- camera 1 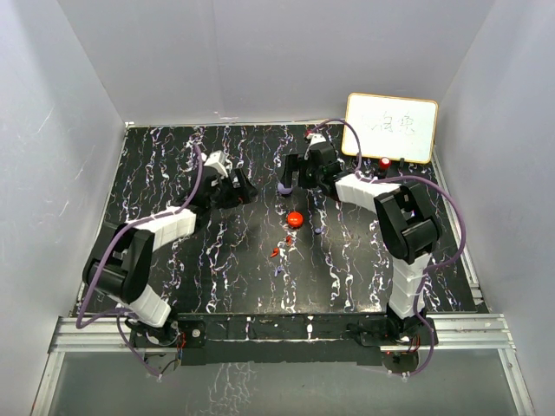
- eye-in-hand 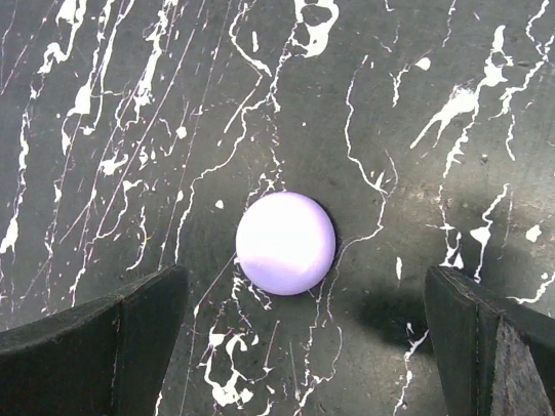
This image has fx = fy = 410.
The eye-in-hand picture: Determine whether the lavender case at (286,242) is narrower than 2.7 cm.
No.

